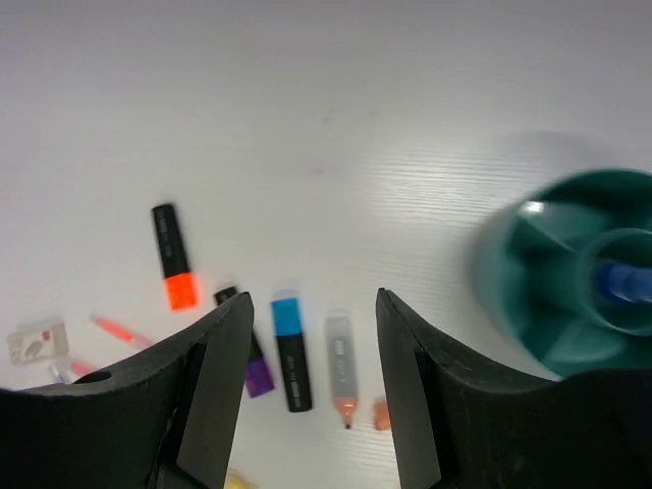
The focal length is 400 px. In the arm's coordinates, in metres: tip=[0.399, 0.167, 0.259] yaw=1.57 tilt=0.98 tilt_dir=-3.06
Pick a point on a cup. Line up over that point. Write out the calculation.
Cup: at (499, 275)
Where the gripper would land: (355, 293)
Offset right in the picture ~ 0.124 m
Offset up in the picture ~ 0.014 m
Picture right, in the arm's axes = (cos(yaw), sin(yaw)) = (cos(1.57), sin(1.57)) = (0.001, 1.000)
Picture up, in the arm's axes = (-sin(yaw), cos(yaw)) = (-1.000, 0.001)
Move = offset right * picture right + offset up * picture up = 0.124 * (0.001, 1.000) + 0.014 * (-1.000, 0.001) = (-0.014, 0.124) m
Goal = tip + move = (0.399, 0.167) + (-0.014, 0.124) = (0.385, 0.291) m
Distance to move = sqrt((-0.014)**2 + 0.124**2) = 0.125 m
Lined up to begin with (within 0.02 m)? 0.125 >= 0.02, so no
